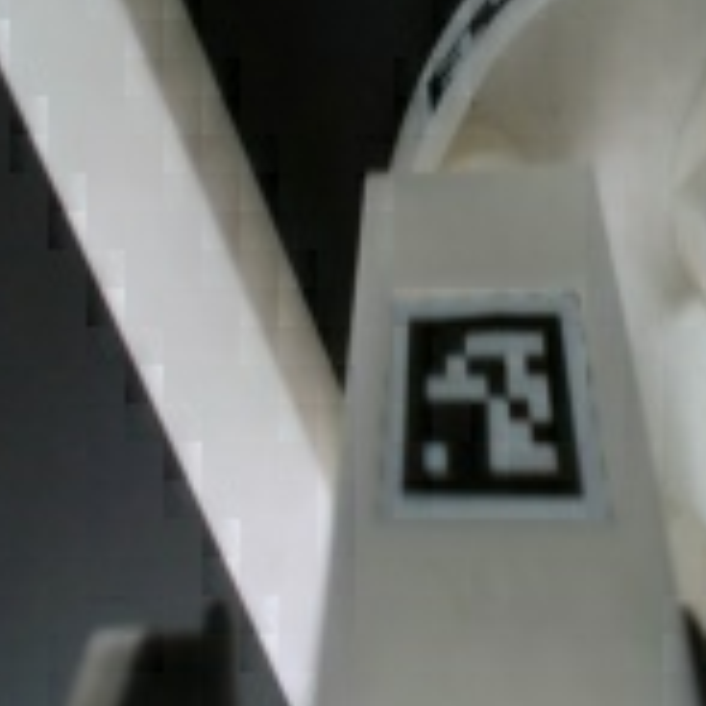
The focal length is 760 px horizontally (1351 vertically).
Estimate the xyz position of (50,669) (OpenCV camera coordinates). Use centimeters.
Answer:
(-6.9, 4.1, 18.3)

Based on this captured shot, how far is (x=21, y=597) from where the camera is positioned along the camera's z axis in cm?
17.9

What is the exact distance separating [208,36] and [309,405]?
0.048m

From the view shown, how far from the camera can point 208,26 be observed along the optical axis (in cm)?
15.3

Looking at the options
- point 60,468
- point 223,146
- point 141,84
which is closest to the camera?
point 141,84

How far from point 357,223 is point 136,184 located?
0.049m

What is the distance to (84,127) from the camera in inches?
5.00

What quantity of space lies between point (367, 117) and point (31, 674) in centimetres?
10.7

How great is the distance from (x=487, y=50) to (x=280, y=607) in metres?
0.068

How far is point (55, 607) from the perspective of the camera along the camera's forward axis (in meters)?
0.180

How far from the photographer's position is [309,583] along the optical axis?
142 millimetres

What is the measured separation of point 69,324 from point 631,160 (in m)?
0.118

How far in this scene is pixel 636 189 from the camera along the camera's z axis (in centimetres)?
14.8

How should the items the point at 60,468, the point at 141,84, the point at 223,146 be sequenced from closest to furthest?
the point at 141,84 < the point at 223,146 < the point at 60,468

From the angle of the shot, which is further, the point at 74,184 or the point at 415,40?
the point at 415,40

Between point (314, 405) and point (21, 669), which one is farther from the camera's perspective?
point (21, 669)

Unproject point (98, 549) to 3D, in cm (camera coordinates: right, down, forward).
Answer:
(-5.7, 2.5, 17.7)

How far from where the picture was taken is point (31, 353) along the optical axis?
16.8 cm

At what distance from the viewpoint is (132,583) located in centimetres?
17.8

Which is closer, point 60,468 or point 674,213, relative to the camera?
point 674,213

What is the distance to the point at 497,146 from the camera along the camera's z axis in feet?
0.472

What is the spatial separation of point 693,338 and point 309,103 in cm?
8.4

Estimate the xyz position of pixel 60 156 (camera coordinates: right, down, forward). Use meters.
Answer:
(-0.048, -0.018, 0.128)
